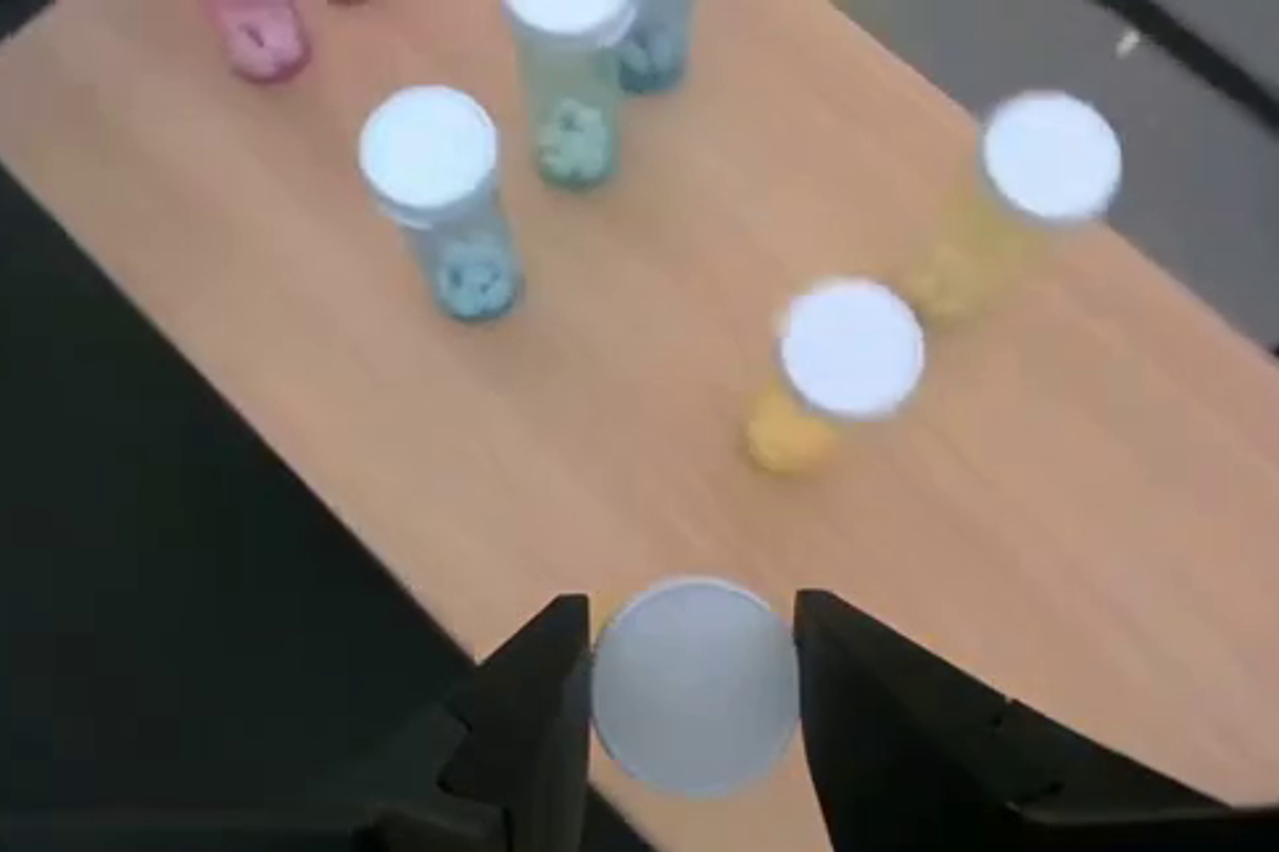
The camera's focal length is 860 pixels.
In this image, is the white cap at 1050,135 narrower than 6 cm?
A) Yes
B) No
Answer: A
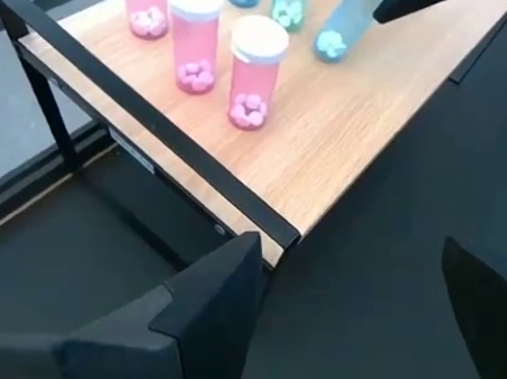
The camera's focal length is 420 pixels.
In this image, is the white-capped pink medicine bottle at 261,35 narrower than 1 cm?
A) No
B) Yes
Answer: A
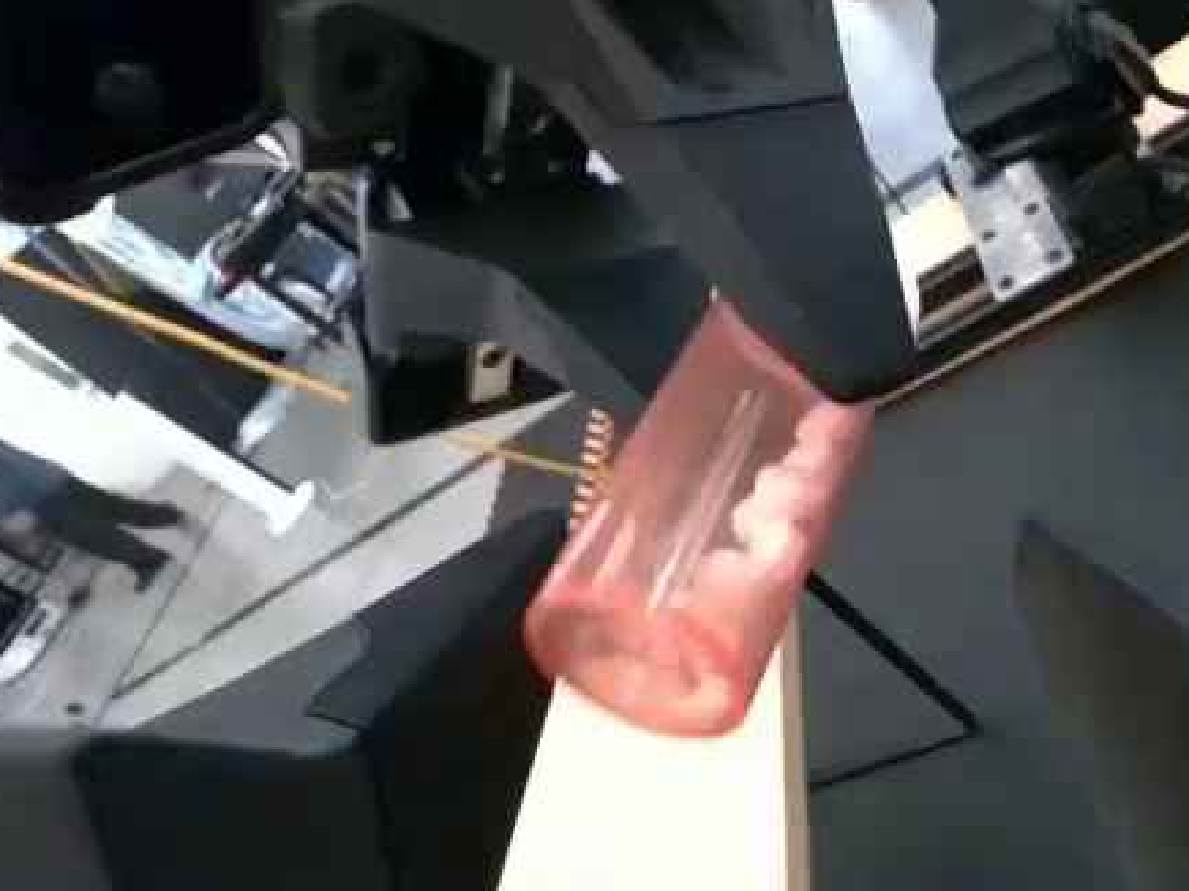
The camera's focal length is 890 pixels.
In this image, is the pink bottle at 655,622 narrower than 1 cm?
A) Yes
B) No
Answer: B
